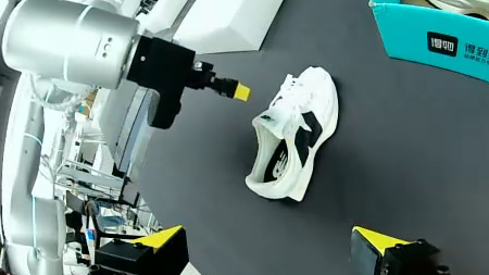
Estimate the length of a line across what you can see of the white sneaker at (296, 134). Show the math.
Real size ≈ 13.3 cm
Opposite edges: (258, 116), (320, 146)
Size in pixels = √((320 − 258)² + (146 − 116)²) = 69 px
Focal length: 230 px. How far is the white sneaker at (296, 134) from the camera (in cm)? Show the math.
Distance = focal length × real size ÷ size in pixels = 230 × 13.3 ÷ 69 = 44.3 cm
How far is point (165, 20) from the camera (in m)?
1.291
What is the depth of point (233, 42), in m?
0.662
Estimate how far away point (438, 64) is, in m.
0.335
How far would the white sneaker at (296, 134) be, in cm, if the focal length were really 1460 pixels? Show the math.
Distance = focal length × real size ÷ size in pixels = 1460 × 13.3 ÷ 69 = 281.4 cm
